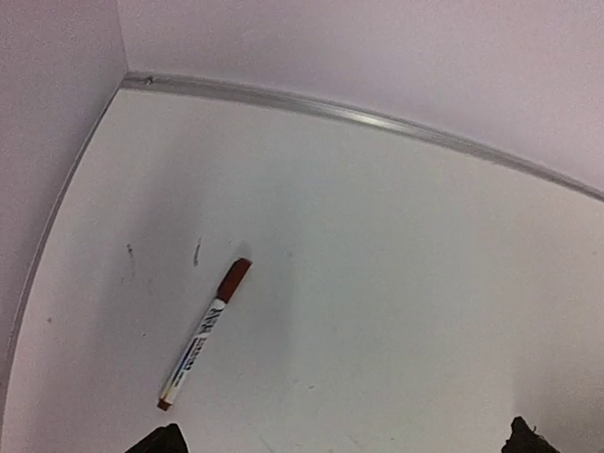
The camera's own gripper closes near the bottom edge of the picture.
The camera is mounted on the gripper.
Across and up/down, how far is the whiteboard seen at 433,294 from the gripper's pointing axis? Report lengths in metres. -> 0.083 right and 0.096 down
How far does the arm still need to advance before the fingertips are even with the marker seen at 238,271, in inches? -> 8.5
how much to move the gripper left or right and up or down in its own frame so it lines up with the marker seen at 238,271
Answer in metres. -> 0.093 left and 0.056 down
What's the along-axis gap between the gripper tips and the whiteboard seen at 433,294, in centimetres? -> 24.6
